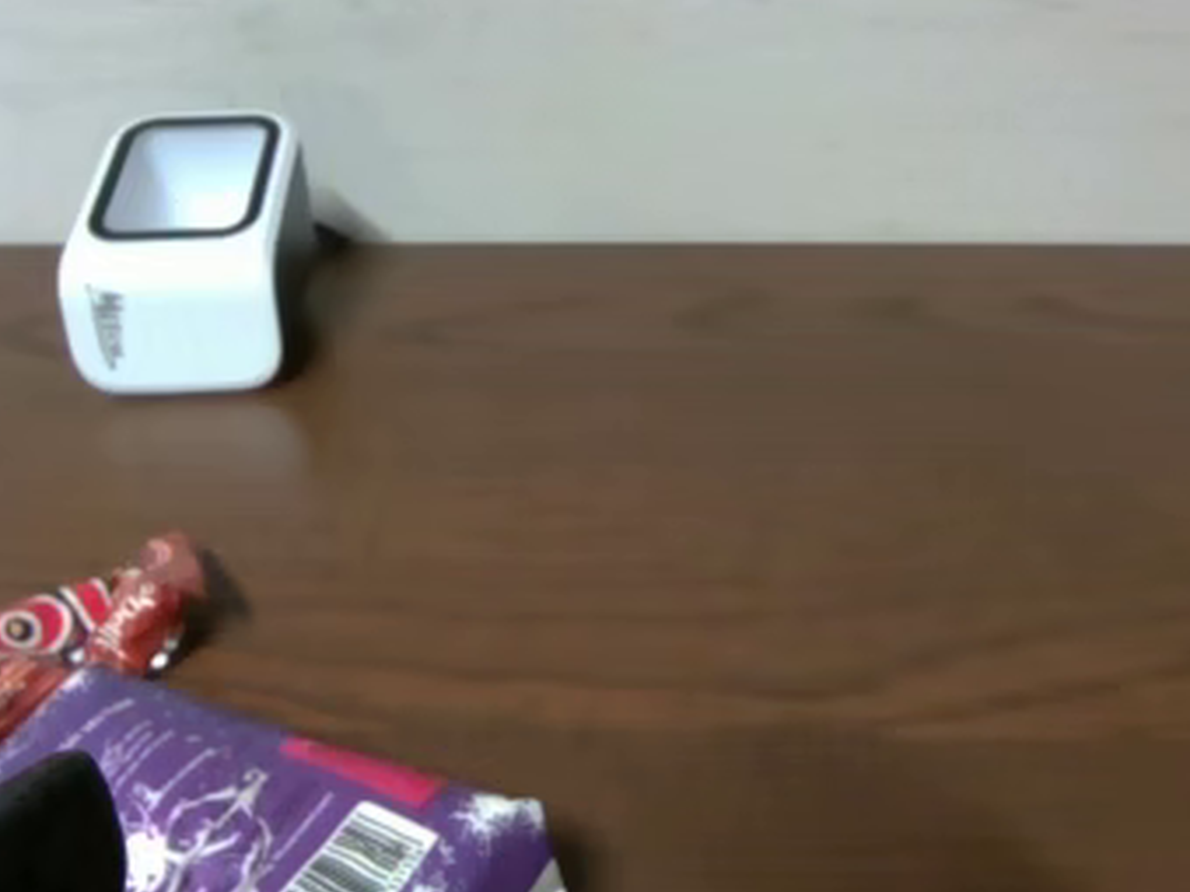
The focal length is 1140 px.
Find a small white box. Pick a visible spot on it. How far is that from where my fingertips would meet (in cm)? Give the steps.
Where the fingertips would meet: pixel (659, 835), depth: about 9.5 cm
Small white box: pixel (169, 306), depth: about 45.3 cm
Forward = object depth - fingertip depth = 45.3 - 9.5 = 35.8 cm
Right of the fingertips: about -19.7 cm
Down from the fingertips: about -8.0 cm
Straight-line distance = sqrt(forward^2 + right^2 + down^2) = sqrt(35.8^2 + (-19.7)^2 + (-8.0)^2) = 41.6 cm
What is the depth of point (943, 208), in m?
0.593
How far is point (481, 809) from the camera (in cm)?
22.6
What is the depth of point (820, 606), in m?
0.358
